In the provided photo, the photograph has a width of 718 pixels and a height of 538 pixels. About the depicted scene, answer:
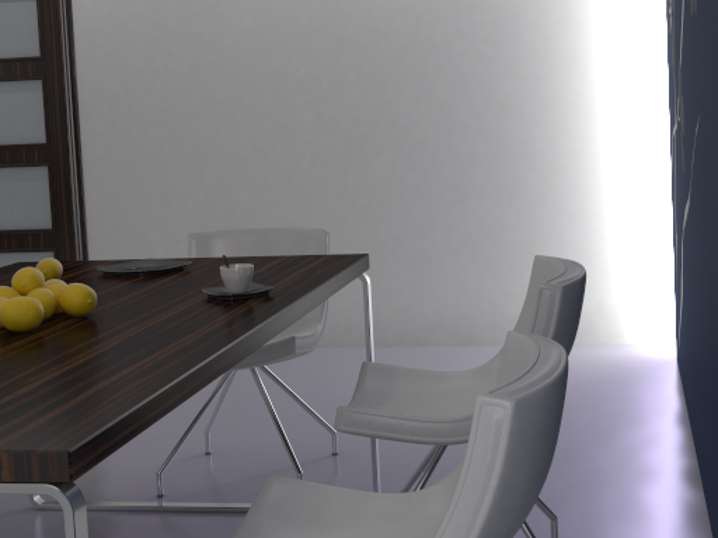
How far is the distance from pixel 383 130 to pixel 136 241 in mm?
1419

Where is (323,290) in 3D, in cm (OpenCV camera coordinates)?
(-9, 5, 315)

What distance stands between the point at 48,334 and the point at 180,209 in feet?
12.4

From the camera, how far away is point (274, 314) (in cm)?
273

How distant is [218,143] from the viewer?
20.6 ft

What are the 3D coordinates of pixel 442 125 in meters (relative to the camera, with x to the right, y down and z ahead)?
(0.41, -0.70, 6.04)

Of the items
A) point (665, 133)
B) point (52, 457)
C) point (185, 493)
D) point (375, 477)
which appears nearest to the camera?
point (52, 457)

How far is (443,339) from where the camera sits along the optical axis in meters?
6.19

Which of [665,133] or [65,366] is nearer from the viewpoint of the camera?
[65,366]

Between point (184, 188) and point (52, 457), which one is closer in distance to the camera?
point (52, 457)

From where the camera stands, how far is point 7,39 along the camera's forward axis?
649 centimetres

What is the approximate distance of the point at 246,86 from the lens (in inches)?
245

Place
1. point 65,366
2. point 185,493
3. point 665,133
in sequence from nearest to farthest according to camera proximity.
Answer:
point 65,366, point 185,493, point 665,133

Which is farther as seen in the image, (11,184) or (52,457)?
(11,184)

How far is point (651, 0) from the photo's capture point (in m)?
5.75

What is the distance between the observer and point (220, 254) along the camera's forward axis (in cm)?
441

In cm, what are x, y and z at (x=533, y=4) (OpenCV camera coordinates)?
(84, -126, 586)

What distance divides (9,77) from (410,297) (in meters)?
2.38

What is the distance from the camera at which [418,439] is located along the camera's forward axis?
116 inches

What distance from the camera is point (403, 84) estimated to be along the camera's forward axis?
605 cm

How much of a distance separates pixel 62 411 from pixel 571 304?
1.35m

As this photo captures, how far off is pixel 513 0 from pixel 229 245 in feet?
7.37

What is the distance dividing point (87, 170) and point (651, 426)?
3.30 m
